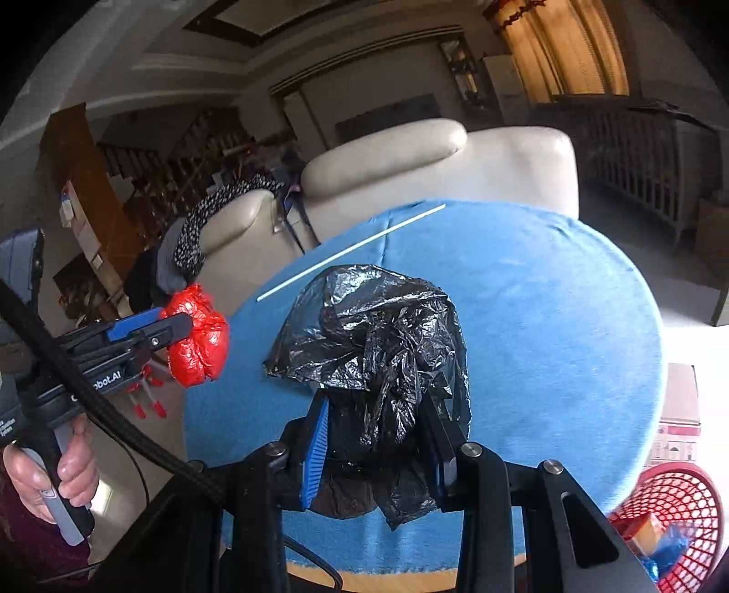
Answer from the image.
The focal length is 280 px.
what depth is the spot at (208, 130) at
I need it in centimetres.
287.6 centimetres
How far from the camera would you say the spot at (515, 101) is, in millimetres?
2758 millimetres
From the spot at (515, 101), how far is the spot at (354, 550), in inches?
190.0 inches
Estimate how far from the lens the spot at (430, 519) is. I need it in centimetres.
19.1 centimetres
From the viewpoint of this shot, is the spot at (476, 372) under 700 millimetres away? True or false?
true
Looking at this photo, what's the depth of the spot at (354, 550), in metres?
0.186 metres
